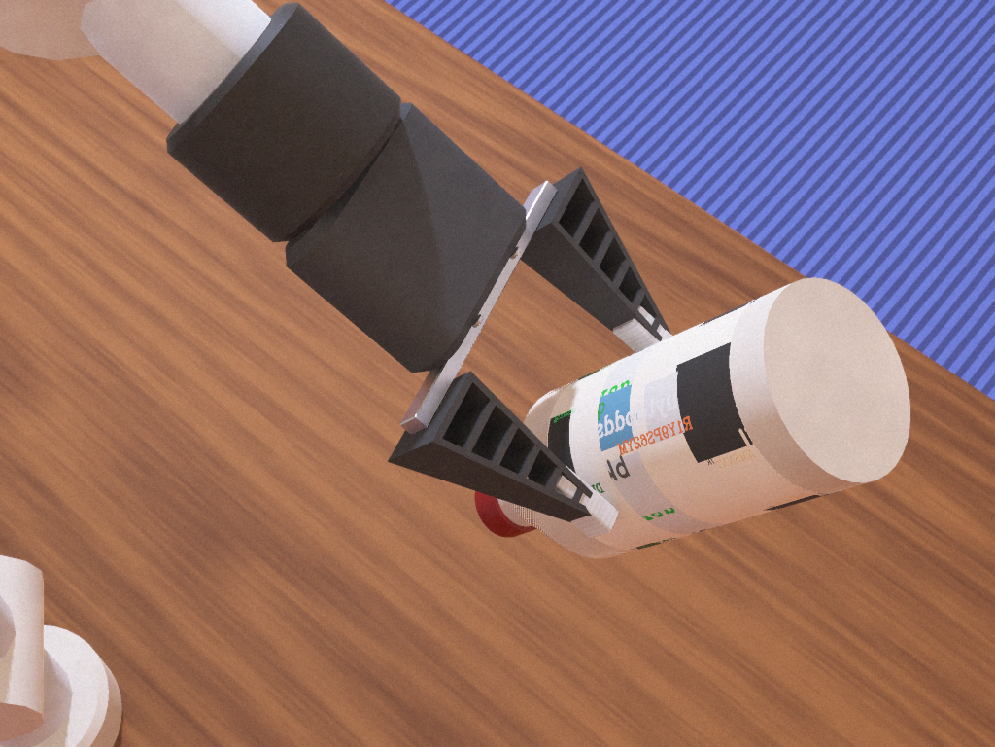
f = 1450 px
Q1. Of the bottle near (725,421) and pixel (772,145), which is a longer way from the camera? Answer in a sentence.
A1. I'd go with pixel (772,145).

Q2. How far is pixel (376,369) from where the picture was taken? Answer in a sentence.
A2. It's about 32.0 inches away.

Q3. What's nearer the camera in this picture, pixel (753,689) or pixel (881,416)? Answer in a sentence.
A3. Pixel (881,416) is the nearer one.

Q4. Pixel (426,409) — depth? Tell me briefly.
A4. Looks like 18.9 inches.

Q5. depth from camera for pixel (214,553)
Tell me briefly.
A5. 30.0 inches from the camera.

Q6. What's the depth of pixel (627,598) in this frame? Tell me briefly.
A6. Depth: 29.4 inches.

Q7. distance from pixel (881,416) to pixel (753,689)? Tell me briefly.
A7. About 11.2 inches.

Q8. distance from the bottle near (725,421) to pixel (376,369)? Answer in a sentence.
A8. I'd say 14.8 inches.

